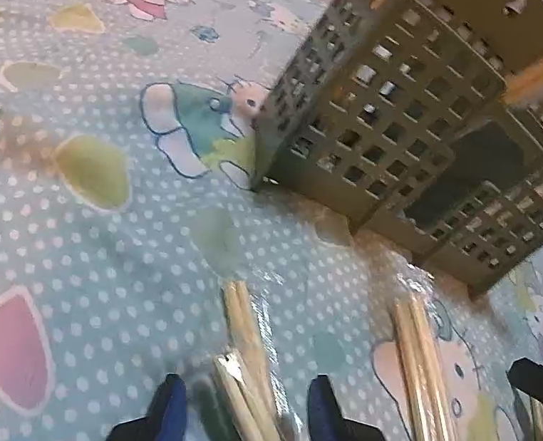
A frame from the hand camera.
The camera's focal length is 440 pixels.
Q: Tell me the distance from the viewpoint to point column 259, row 302.
Options: 2.6 centimetres | 15.1 centimetres | 4.7 centimetres | 8.4 centimetres
A: 15.1 centimetres
Q: I'm trying to tell which is farther from the camera, point column 446, row 92 or point column 50, row 141.
Options: point column 50, row 141 | point column 446, row 92
A: point column 446, row 92
Q: Tell me how much more distant point column 358, row 172 is than point column 110, row 184.
Options: 8.7 centimetres | 5.5 centimetres | 13.7 centimetres | 3.5 centimetres
A: 5.5 centimetres
Q: Is point column 203, row 340 nearer the camera than point column 333, row 123 is?
Options: Yes | No
A: Yes
